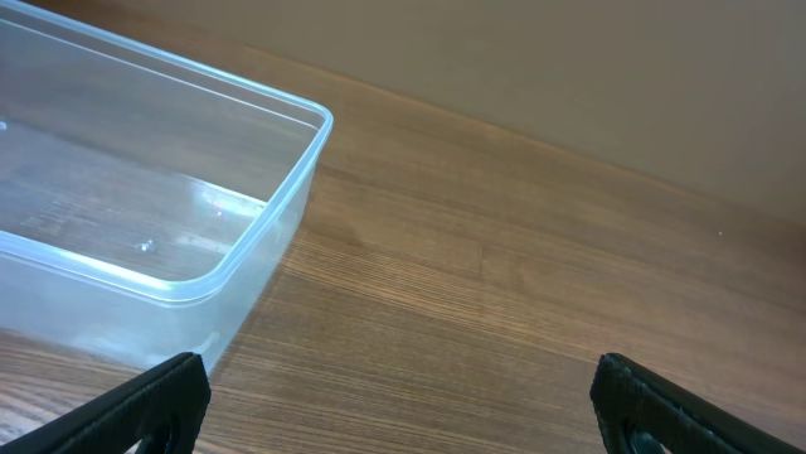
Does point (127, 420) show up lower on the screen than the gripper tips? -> yes
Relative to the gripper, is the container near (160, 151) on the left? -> yes
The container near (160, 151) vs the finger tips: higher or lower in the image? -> higher
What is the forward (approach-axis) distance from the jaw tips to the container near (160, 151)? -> roughly 0.256 metres
